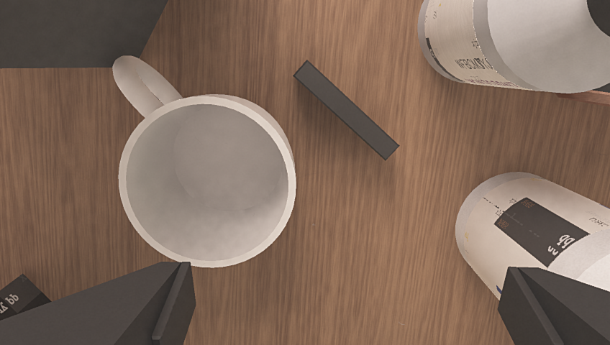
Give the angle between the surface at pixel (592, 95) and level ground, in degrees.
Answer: 61
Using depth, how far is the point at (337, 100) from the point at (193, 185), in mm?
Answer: 96
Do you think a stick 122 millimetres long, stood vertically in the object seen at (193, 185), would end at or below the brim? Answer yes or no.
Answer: no
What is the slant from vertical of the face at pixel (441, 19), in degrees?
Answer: 0
